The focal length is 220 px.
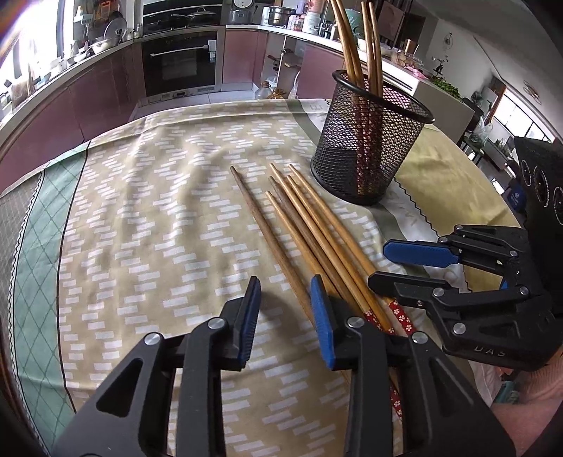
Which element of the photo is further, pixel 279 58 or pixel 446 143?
pixel 279 58

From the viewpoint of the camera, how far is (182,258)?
132 millimetres

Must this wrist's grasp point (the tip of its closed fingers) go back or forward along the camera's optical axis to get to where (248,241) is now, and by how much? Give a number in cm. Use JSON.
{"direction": "forward", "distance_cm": 1.9}

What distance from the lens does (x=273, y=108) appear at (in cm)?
26.3

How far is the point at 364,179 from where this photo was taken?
17.0 centimetres

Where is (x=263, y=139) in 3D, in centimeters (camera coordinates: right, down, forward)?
(-2.2, -9.4, 21.9)

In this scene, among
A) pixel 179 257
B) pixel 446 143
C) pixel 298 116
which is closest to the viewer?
pixel 179 257

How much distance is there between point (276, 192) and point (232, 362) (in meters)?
0.139

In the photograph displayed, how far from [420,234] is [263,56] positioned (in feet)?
7.216

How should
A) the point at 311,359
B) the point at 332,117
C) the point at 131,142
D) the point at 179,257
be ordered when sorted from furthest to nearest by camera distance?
1. the point at 131,142
2. the point at 332,117
3. the point at 179,257
4. the point at 311,359

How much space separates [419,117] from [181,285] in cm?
19.3

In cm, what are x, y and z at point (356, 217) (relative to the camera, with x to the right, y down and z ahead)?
(6.2, -0.8, 17.9)

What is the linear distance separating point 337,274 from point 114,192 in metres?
0.201

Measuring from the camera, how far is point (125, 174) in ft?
0.536

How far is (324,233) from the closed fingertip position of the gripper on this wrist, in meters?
0.051

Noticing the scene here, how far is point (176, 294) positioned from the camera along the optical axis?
0.387 ft

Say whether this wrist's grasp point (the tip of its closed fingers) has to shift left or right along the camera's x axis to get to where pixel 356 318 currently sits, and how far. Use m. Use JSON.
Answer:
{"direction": "right", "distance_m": 0.030}

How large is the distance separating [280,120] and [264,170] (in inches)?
4.11

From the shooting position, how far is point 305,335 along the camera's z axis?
11.8cm

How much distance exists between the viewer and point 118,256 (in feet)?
0.399

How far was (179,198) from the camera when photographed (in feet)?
0.517

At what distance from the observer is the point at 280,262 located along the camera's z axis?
14.3cm

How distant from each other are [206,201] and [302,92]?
4.444 feet

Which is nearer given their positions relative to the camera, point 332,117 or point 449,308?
point 449,308

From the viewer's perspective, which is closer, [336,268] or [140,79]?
[336,268]

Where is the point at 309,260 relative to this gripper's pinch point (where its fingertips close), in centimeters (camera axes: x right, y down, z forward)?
(1.8, -1.2, 1.4)

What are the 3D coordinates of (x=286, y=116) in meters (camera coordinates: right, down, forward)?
(0.003, -0.146, 0.260)
